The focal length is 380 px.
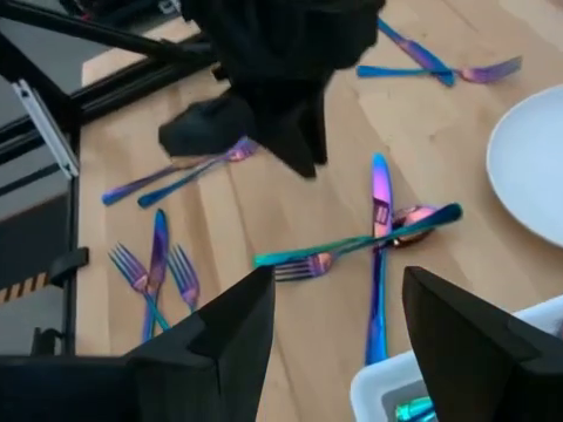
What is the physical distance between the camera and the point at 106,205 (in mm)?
549

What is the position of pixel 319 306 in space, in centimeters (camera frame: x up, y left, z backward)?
(-9.5, -3.9, -37.6)

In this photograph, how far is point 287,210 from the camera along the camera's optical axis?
0.45 m

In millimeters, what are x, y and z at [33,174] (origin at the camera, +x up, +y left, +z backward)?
(207, 1388, -2213)

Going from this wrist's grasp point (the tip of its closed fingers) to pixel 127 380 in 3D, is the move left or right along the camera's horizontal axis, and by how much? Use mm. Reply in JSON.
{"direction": "left", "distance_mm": 32}

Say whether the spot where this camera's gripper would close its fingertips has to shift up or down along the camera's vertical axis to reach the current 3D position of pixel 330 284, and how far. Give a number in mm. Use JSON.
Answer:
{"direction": "down", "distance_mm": 55}

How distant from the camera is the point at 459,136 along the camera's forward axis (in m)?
0.42

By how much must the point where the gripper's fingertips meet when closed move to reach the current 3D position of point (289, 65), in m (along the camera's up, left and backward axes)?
(0.108, 0.013, -0.123)

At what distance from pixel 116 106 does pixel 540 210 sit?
632 millimetres

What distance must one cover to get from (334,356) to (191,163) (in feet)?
1.06

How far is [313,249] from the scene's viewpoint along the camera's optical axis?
1.336ft

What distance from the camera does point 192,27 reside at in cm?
70.9

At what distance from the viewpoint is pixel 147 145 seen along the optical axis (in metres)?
0.58

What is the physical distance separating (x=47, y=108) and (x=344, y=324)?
0.56 metres

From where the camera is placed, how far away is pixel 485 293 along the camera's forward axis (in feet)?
1.08

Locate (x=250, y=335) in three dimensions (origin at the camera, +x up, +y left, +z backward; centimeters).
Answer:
(-2.5, 0.6, -7.5)

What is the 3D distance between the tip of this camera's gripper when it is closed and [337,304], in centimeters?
27.6

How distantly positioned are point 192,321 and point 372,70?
50.8cm

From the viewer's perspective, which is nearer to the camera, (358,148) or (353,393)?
(353,393)

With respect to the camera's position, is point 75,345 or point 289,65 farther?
point 75,345

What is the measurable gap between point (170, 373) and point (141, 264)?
0.47m

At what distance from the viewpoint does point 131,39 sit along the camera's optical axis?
22.74 inches

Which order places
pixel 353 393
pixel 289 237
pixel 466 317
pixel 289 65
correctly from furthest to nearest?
pixel 289 237
pixel 353 393
pixel 289 65
pixel 466 317

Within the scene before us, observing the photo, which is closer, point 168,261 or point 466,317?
point 466,317

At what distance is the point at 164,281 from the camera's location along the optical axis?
0.45 m

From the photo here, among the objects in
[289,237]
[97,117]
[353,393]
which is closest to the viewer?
[353,393]

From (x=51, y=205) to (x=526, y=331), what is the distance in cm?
228.2
